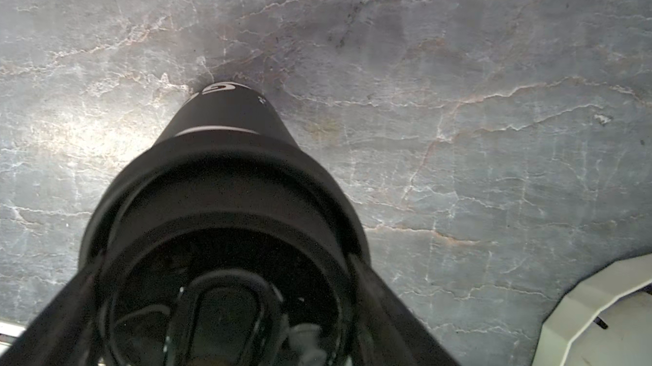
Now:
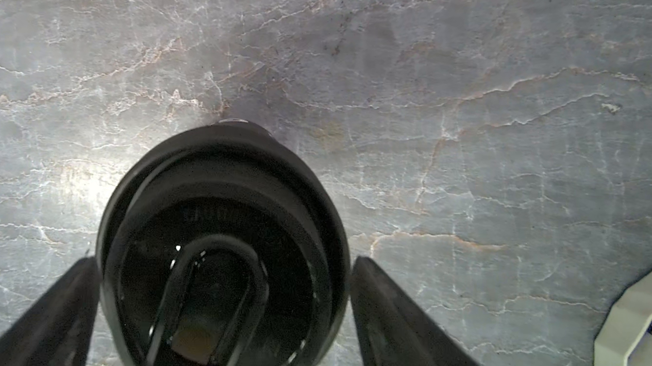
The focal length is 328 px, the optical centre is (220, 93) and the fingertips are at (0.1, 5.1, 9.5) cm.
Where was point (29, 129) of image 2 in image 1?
out of view
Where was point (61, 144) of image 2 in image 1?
[35, 124]
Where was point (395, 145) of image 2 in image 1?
[389, 143]
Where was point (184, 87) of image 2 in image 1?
[173, 70]
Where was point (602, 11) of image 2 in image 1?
[615, 22]
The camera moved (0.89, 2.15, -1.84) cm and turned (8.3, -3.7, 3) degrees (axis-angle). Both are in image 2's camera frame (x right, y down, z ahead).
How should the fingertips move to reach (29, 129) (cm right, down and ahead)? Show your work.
Match in image 1: out of view, so can't triangulate
Estimated depth ≈ 23.4 cm
Right of the camera ≈ -13.7 cm
Down from the camera ≈ 2.4 cm
From the fingertips = (right, down, depth) − fingertips = (-13.7, 2.4, 23.4) − (0.1, 5.1, 9.5) = (-13.8, -2.7, 13.9) cm
Would closing now pinch that exact spot? no
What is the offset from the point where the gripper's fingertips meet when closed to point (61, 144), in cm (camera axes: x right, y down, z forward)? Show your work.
Match in image 1: (35, 124)
Lens distortion: small
With the camera's turn undone = (35, 124) rotated by (-8.3, 3.7, -3) degrees = (61, 180)
Shift in y = 180 − 144 = 36 px
Pixels from centre = 180 − 93 = 87 px
Depth = (focal length × move down − pixels from centre × move ahead) ÷ shift = (328 × 2.15 − 87 × (-1.84)) ÷ 36 = (705.2 − (-160.08)) ÷ 36 = 865.28 ÷ 36 = 24.0 cm
Right of the camera ≈ -11.7 cm
Down from the camera ≈ 3.5 cm
From the fingertips = (right, down, depth) − fingertips = (-11.7, 3.5, 24.0) − (0.1, 5.1, 9.5) = (-11.8, -1.6, 14.5) cm
Would closing now pinch that exact spot? no
